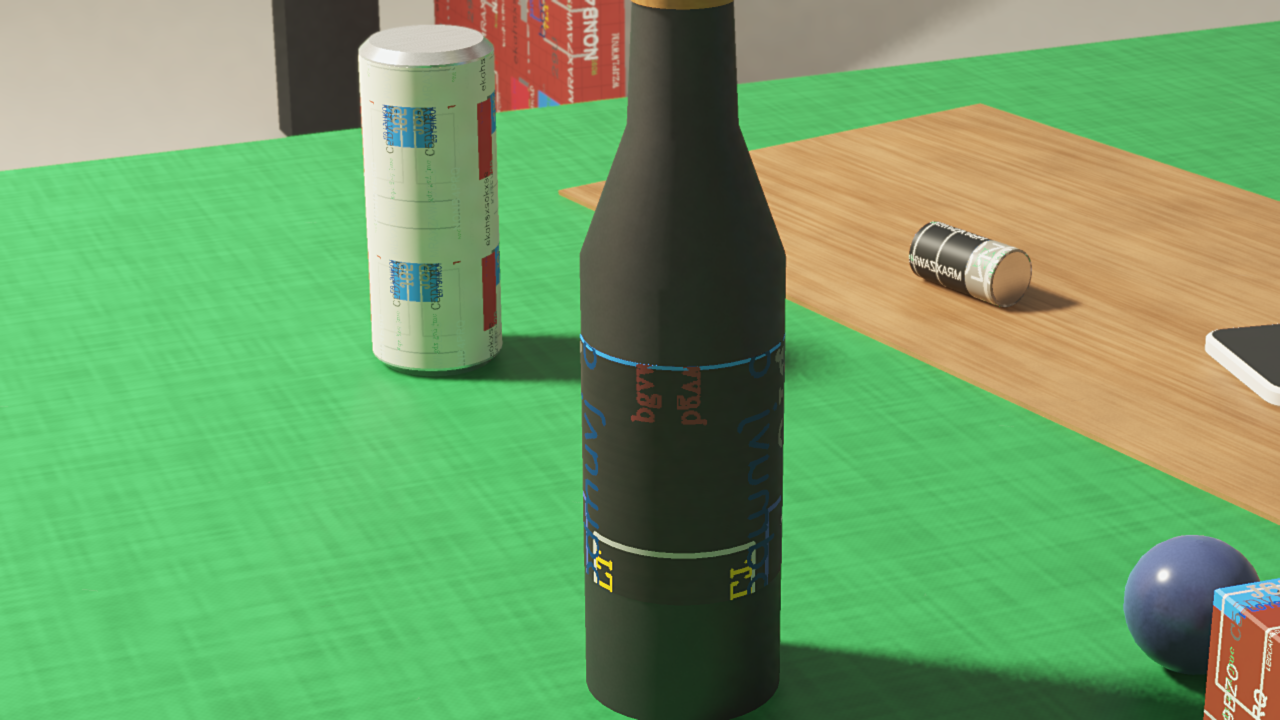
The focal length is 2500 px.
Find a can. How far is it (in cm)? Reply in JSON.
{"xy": [432, 198], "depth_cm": 97.9}
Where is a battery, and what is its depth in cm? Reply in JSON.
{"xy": [970, 264], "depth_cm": 107.3}
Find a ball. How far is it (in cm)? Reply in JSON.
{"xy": [1181, 598], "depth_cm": 75.2}
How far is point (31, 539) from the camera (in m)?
0.870
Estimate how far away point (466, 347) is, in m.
1.006
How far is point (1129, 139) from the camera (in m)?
1.320
